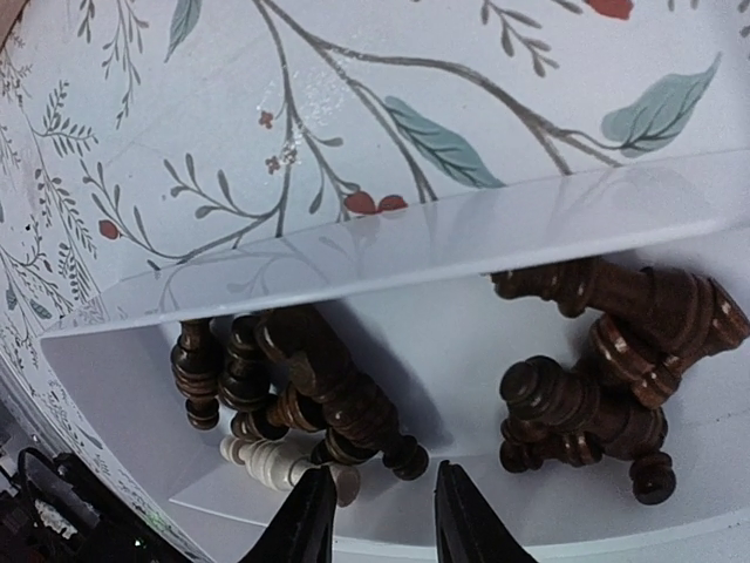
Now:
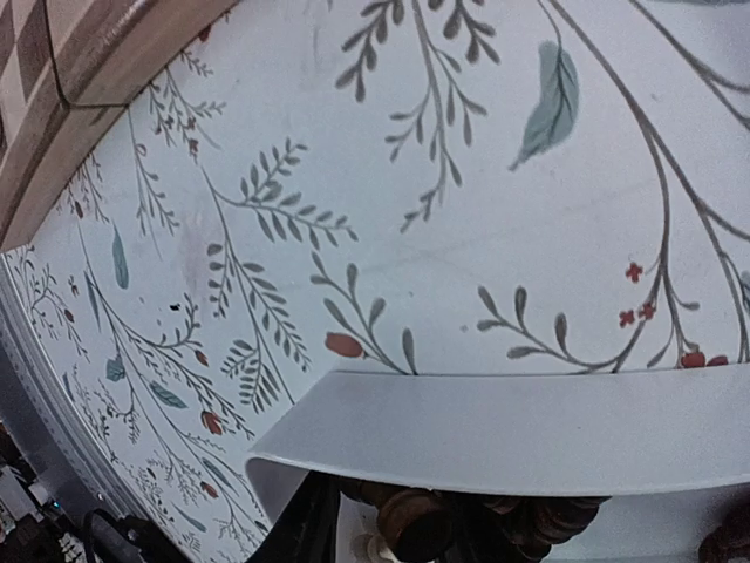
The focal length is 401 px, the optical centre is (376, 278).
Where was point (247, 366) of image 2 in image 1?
[69, 264]
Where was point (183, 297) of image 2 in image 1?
[30, 217]
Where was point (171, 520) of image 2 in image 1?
[82, 445]
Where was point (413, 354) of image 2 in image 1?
[143, 227]
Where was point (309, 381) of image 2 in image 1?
[100, 267]
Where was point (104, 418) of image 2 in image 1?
[16, 350]
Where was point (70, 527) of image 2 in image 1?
[37, 492]
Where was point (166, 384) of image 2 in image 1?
[38, 298]
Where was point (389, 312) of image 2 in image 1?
[123, 195]
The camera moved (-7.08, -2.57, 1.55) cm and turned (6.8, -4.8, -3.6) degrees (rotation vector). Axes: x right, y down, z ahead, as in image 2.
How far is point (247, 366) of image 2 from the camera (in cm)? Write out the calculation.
Same point in image 1: (69, 264)
Lens distortion: too large to triangulate
Depth ≈ 12.4 cm
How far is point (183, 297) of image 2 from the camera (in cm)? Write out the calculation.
Same point in image 1: (30, 217)
Lens distortion: too large to triangulate
Depth ≈ 12.5 cm
